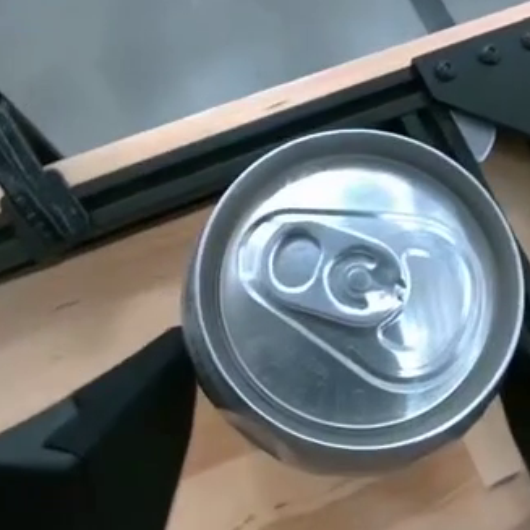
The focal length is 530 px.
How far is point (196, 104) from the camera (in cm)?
117.4
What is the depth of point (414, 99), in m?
0.214
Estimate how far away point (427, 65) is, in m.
0.213
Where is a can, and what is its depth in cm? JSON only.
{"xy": [352, 302], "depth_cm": 8.9}
